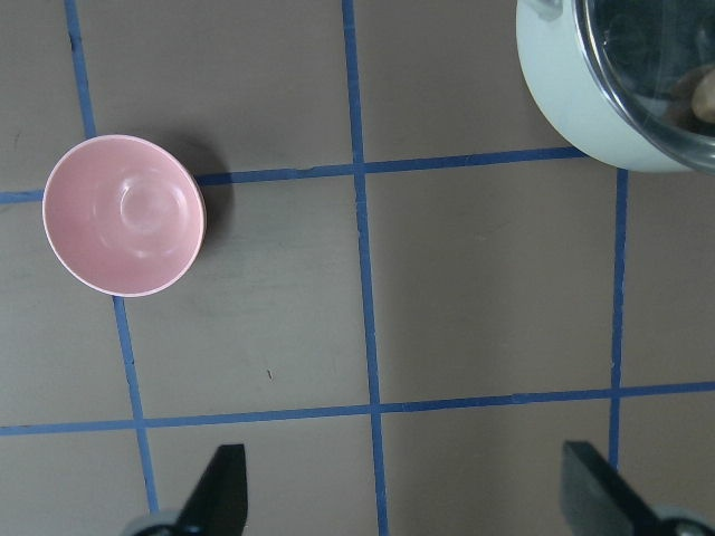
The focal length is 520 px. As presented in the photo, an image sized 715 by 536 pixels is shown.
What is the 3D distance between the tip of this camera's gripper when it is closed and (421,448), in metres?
0.391

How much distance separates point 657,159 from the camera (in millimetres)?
381

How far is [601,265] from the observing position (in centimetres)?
48.7

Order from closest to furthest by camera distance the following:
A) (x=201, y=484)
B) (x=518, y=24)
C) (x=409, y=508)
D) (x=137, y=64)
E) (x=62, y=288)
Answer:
(x=201, y=484), (x=518, y=24), (x=137, y=64), (x=62, y=288), (x=409, y=508)

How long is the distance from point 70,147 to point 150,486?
1.144ft

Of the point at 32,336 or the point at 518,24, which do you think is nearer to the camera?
the point at 518,24

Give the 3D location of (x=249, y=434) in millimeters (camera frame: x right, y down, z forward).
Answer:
(-115, 171, 527)

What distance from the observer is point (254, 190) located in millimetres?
477

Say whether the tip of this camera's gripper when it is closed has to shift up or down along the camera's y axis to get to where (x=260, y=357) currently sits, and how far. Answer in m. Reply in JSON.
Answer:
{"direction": "down", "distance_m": 0.031}

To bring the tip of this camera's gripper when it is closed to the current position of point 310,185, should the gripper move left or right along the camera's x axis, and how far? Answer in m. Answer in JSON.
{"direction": "left", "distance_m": 0.060}

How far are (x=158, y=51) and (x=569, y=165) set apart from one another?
0.380 meters

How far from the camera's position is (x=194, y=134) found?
0.467 meters

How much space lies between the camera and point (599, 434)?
52.2 cm

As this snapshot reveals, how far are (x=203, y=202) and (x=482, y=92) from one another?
26.1 centimetres

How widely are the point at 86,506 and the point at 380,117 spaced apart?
1.650 feet

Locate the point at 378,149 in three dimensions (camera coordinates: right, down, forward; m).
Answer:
(0.014, -0.107, 0.468)

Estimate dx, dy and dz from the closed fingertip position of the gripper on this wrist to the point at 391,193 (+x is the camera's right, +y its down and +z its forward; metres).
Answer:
(0.015, -0.126, 0.316)

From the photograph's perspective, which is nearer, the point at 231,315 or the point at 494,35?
the point at 494,35

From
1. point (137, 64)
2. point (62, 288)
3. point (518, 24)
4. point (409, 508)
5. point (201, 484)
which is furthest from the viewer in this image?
point (409, 508)

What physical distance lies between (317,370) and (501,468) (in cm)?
21.5

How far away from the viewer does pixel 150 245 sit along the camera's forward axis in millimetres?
475

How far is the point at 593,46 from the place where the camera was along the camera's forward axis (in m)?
0.334

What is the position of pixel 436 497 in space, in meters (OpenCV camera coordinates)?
(0.077, 0.240, 0.538)

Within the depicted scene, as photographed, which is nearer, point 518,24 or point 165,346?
point 518,24

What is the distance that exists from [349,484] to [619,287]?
33.4 cm

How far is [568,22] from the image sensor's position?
33.7 centimetres

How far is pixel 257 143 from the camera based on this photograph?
46.8 cm
